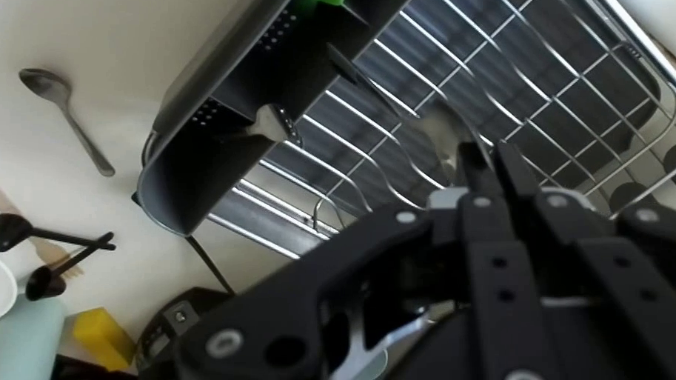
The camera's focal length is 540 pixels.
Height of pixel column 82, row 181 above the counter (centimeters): 0.0
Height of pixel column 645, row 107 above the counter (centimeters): 4.4
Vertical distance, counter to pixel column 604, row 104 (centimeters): 4.5
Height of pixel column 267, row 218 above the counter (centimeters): 7.6
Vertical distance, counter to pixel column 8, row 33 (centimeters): 0.0
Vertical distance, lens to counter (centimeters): 44.5
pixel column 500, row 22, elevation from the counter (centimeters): 4.1
